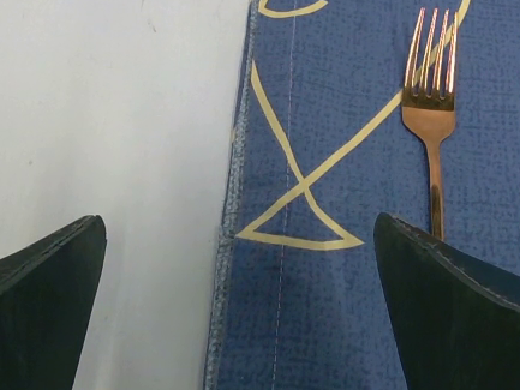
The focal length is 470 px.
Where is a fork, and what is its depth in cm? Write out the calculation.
Pixel: (426, 101)
Edge pixels: (404, 123), (454, 124)
Apparent size = sqrt((454 - 404)**2 + (124 - 123)**2) = 50 px
Actual size ~ 2.3 cm
Depth = focal length * actual size / apparent size = 470 * 2.3 / 50 = 21.6 cm
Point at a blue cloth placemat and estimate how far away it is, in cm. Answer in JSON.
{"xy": [304, 377], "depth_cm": 16.7}
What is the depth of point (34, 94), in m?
0.21
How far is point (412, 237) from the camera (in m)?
0.12
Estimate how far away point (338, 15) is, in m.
0.23
